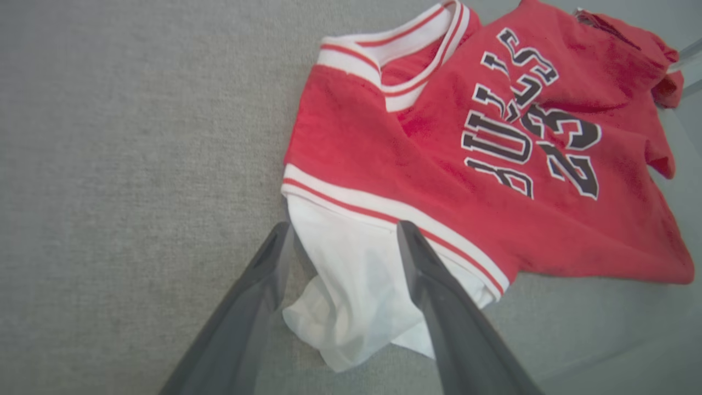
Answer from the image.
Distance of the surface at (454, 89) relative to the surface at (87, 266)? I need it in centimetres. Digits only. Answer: 23.2
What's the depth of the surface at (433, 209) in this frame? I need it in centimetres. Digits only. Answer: 16.2
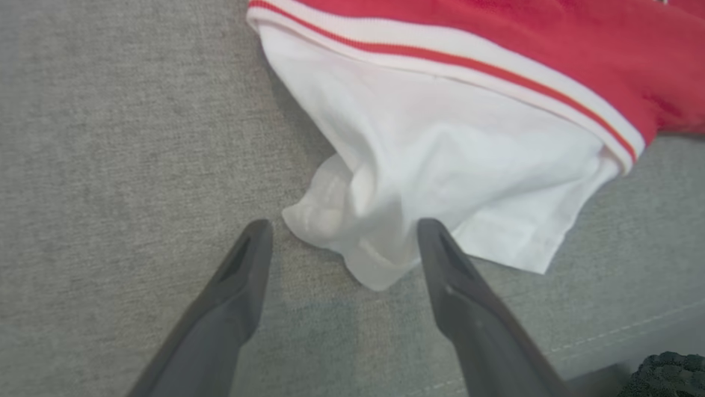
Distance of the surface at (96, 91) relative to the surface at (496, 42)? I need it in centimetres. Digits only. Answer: 14.0
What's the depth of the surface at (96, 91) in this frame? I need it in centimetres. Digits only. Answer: 12.2
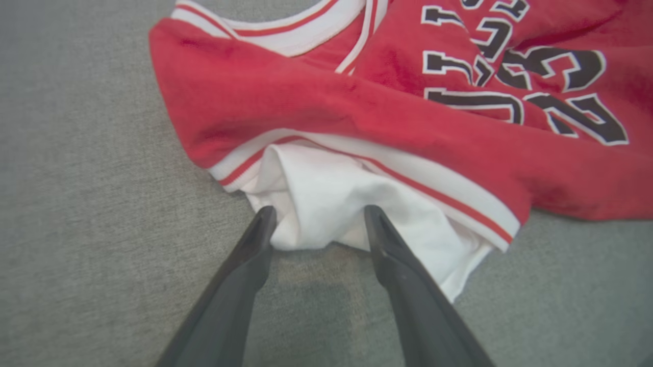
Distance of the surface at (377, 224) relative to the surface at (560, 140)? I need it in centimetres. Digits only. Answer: 11.0
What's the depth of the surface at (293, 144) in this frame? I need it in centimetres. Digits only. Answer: 10.2
